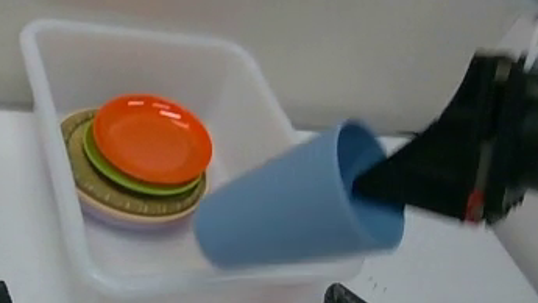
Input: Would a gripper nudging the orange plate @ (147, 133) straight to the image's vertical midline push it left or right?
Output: right
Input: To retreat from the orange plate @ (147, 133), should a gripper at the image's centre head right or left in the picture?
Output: right
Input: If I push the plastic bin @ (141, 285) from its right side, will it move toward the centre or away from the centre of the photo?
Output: away from the centre
